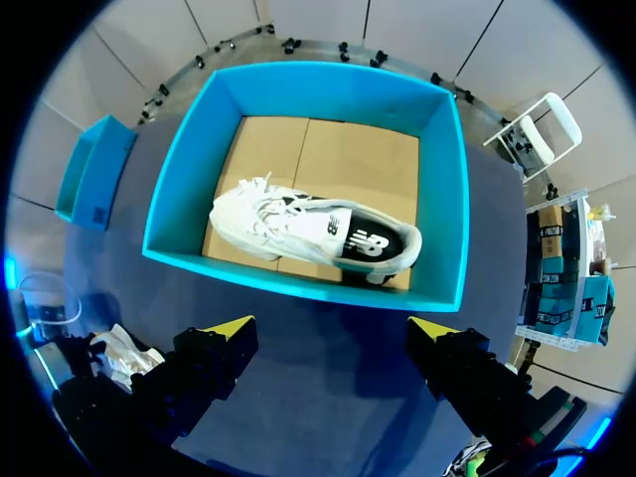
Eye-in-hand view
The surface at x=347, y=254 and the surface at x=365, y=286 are 2.2 in apart.
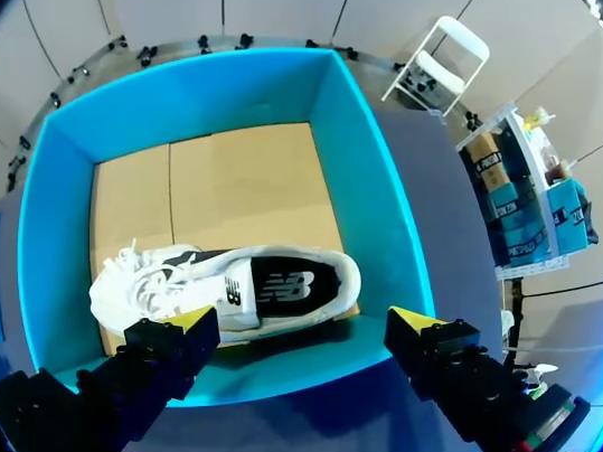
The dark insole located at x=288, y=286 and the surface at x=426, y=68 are 62.5 in apart.
